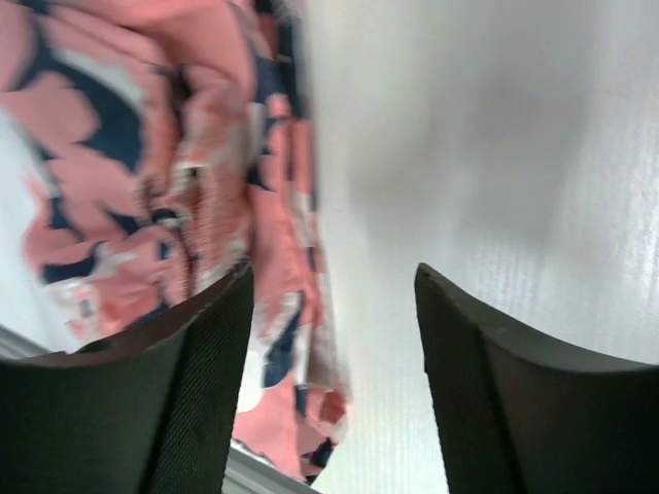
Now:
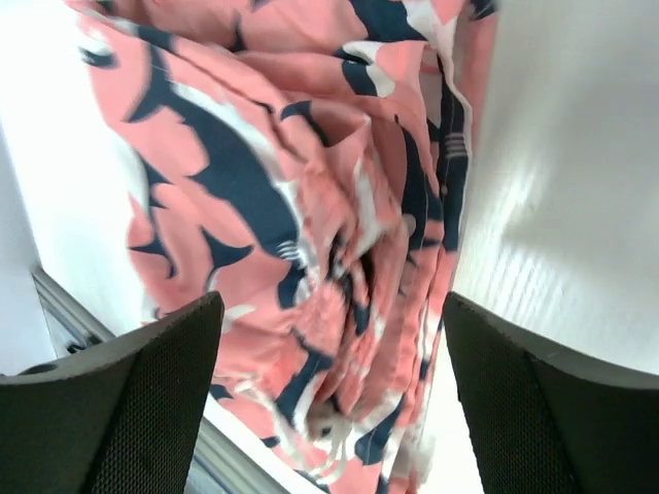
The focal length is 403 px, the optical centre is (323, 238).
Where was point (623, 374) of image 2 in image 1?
on the gripper
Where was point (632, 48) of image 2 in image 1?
out of view
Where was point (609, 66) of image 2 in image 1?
out of view
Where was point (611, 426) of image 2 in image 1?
on the gripper
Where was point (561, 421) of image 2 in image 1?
on the gripper
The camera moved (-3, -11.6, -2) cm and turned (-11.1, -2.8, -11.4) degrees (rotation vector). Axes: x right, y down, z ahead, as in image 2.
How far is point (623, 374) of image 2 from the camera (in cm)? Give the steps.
Match in image 1: it moves with the camera, so can't triangulate
Depth ≈ 7.3 cm
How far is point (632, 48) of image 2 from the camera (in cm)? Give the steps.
Match in image 1: out of view, so can't triangulate
Depth ≈ 13.0 cm
